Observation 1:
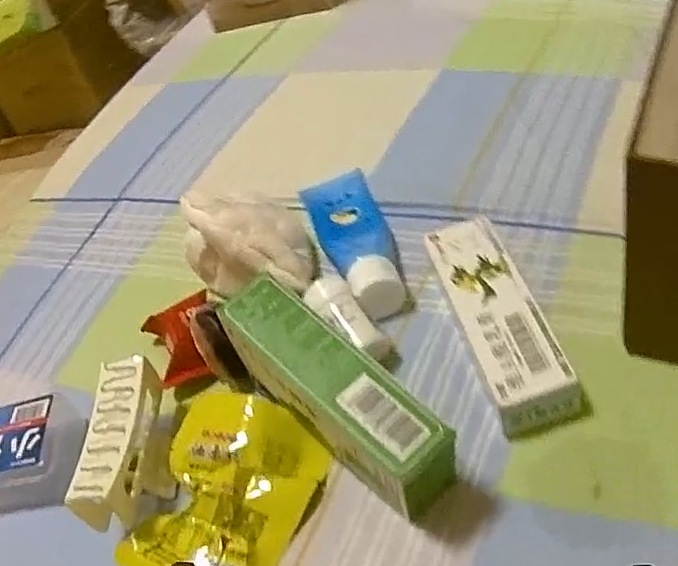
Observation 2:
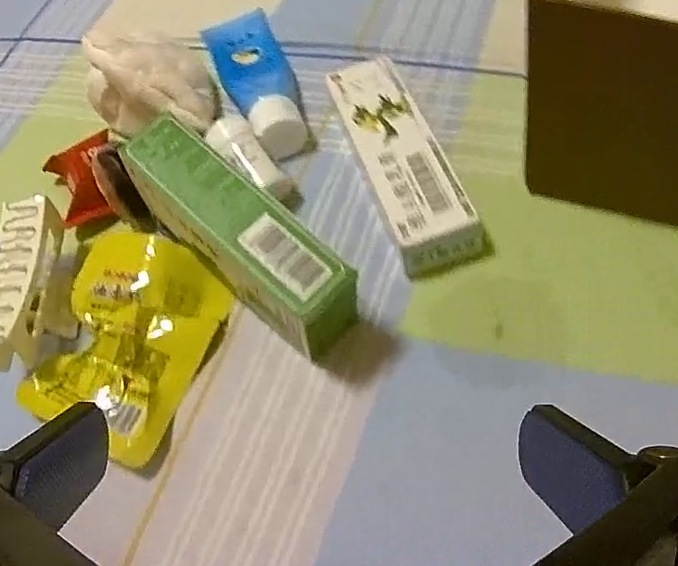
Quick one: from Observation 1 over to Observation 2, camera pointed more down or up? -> down
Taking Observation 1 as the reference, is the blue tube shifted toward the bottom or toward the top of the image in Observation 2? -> toward the top
